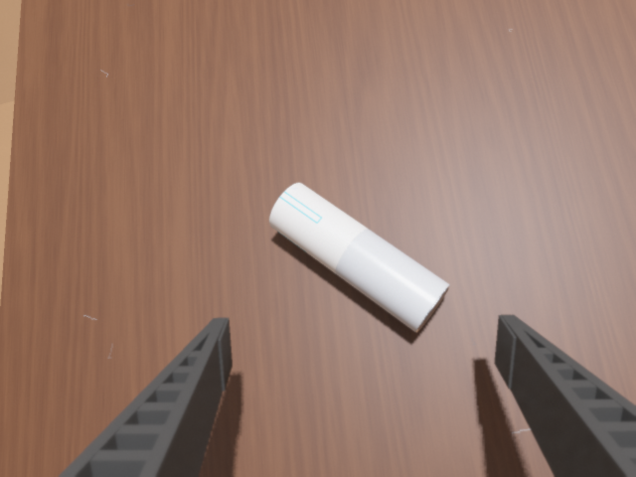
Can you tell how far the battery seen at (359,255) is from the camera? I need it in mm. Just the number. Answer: 196
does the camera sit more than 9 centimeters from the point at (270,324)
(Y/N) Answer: Y.
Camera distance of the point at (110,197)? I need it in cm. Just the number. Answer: 24.5
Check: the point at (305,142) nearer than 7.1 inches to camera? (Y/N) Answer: N.
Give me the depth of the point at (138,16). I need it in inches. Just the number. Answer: 10.7
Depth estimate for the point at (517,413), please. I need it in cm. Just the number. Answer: 19.2
